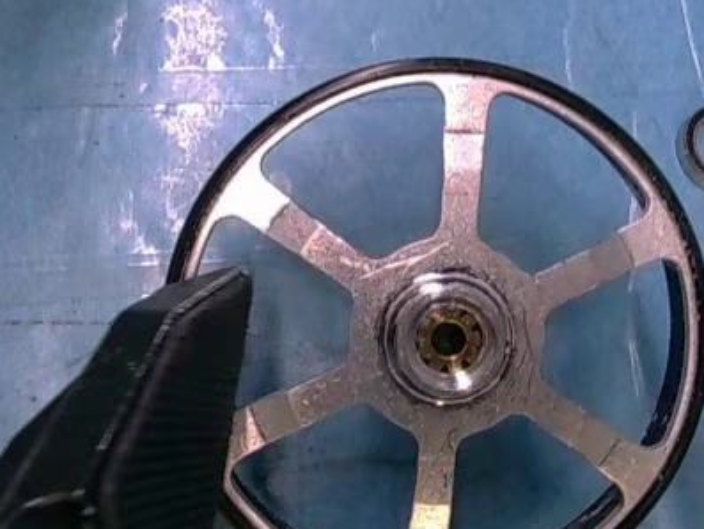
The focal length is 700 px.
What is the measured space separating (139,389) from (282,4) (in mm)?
102

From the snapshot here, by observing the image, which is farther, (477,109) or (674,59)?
(674,59)

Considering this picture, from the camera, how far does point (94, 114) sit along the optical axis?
0.134m

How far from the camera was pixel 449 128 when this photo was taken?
10.7 cm

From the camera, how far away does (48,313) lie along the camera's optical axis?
124 mm

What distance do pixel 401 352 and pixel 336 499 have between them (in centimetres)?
3.5

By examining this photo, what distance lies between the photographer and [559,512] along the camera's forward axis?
12.2 centimetres

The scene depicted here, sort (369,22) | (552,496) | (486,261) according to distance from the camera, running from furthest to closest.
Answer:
1. (369,22)
2. (552,496)
3. (486,261)

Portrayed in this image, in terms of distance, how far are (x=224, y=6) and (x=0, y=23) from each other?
43 millimetres

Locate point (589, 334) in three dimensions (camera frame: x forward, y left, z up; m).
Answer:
(0.130, -0.045, -0.013)

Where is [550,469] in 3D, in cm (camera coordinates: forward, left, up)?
(12.3, -3.5, -3.6)

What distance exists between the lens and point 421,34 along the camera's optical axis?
14.6cm

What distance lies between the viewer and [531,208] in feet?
0.454

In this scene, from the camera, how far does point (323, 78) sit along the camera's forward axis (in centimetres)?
14.1

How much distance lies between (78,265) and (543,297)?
0.081 meters

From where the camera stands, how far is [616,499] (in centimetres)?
10.3

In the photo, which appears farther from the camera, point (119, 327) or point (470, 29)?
point (470, 29)

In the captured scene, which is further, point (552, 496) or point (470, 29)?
point (470, 29)

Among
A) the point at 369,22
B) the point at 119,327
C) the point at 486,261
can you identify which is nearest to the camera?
the point at 119,327

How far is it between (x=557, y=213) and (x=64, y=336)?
0.095 m

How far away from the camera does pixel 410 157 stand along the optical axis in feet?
0.452

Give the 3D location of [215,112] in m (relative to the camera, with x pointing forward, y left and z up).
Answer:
(0.137, 0.026, 0.030)
